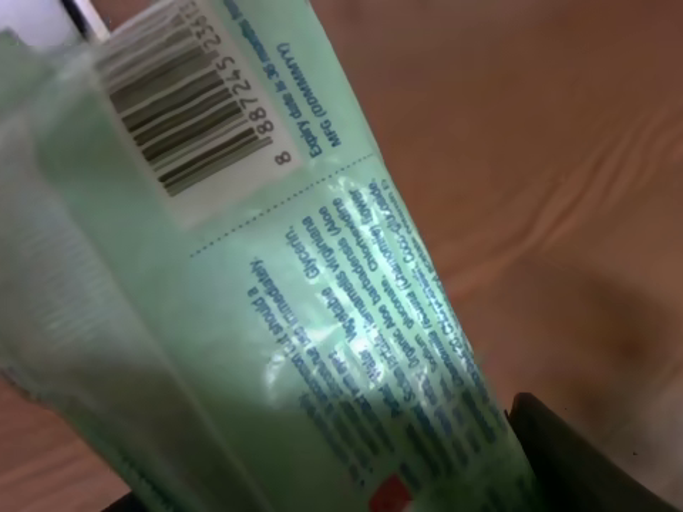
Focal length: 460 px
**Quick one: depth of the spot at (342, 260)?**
around 0.065 metres

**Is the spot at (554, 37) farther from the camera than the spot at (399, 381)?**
yes

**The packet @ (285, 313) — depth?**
around 0.064 metres

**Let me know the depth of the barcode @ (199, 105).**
around 0.063 metres

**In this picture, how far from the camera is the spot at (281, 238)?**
around 0.064 metres

